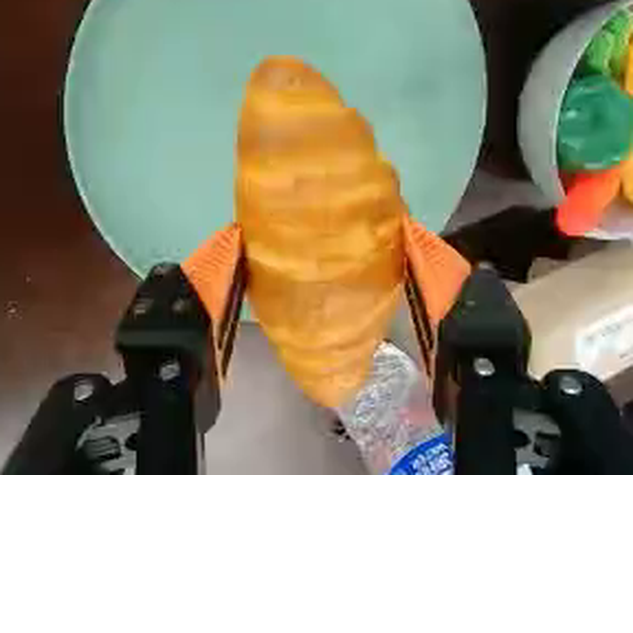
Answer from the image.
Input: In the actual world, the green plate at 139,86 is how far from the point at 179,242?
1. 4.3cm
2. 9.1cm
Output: 2
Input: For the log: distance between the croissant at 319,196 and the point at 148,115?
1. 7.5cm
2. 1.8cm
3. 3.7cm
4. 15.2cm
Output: 4
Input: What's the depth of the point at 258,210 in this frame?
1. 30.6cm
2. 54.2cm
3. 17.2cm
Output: 3
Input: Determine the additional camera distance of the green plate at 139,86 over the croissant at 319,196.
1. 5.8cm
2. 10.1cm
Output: 2
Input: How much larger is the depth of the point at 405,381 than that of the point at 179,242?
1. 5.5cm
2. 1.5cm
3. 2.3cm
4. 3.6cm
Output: 1
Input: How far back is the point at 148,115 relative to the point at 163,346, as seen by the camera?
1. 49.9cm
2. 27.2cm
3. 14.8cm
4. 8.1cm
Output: 3
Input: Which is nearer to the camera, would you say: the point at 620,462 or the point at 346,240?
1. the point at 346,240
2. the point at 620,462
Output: 2
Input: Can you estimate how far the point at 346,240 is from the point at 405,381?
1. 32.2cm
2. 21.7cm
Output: 2
